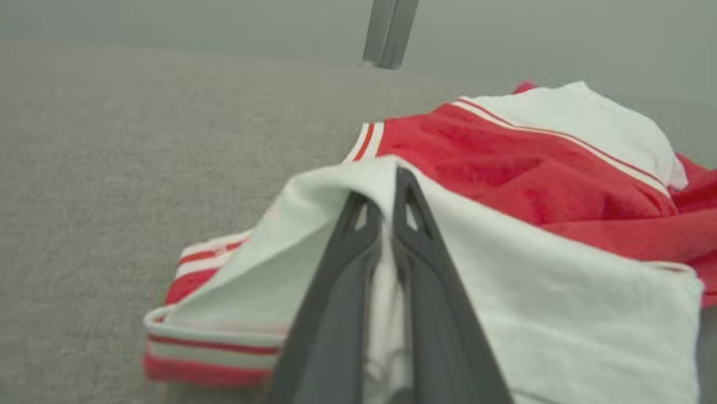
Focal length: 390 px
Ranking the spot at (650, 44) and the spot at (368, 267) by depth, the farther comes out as the spot at (650, 44).
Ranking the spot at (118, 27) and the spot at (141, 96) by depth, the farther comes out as the spot at (118, 27).
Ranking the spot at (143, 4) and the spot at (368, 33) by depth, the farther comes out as the spot at (368, 33).
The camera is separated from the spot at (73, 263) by 6.7 in.
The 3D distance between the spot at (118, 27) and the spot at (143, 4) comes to 2.2 in.
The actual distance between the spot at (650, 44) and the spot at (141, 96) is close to 36.4 in.
